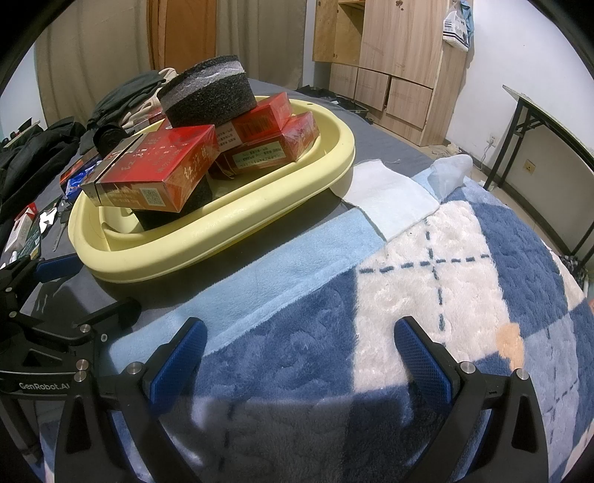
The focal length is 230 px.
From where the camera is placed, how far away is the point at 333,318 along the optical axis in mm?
110

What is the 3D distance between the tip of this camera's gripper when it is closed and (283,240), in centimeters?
5.3

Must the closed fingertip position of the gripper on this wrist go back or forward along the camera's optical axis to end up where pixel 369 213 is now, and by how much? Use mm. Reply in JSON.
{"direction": "forward", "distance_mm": 23}

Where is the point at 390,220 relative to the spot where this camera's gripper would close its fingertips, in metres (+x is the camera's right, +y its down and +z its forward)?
(0.061, -0.060, 0.019)

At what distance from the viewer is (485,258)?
123 millimetres

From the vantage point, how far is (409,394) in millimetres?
86

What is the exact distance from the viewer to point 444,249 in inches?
5.16

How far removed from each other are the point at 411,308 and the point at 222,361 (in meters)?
0.099

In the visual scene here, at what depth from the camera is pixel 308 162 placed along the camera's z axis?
175 millimetres

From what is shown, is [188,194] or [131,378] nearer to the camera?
[131,378]

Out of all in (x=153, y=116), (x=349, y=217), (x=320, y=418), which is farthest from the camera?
(x=153, y=116)

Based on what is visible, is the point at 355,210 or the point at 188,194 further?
the point at 355,210

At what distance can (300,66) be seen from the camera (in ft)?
5.205

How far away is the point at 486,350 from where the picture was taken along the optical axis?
3.43 inches

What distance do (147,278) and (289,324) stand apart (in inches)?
3.50

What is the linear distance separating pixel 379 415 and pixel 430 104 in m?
1.687

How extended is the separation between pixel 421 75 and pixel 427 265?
1.639 meters

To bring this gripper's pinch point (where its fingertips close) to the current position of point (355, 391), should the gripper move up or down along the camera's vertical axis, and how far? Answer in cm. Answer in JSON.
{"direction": "down", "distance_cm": 2.4}

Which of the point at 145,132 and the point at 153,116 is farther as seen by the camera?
the point at 153,116

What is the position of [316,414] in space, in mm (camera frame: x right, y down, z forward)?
(7, 68, 82)

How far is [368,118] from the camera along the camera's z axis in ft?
5.124

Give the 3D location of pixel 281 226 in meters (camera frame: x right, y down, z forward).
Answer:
(-0.013, -0.021, 0.163)

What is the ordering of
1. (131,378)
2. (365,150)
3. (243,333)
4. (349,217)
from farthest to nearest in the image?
(365,150) → (349,217) → (243,333) → (131,378)

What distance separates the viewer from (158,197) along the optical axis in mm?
104

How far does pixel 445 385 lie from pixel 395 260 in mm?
83

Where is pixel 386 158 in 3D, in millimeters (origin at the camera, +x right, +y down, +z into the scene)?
(90, -100, 216)

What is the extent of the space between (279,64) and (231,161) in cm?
202.4
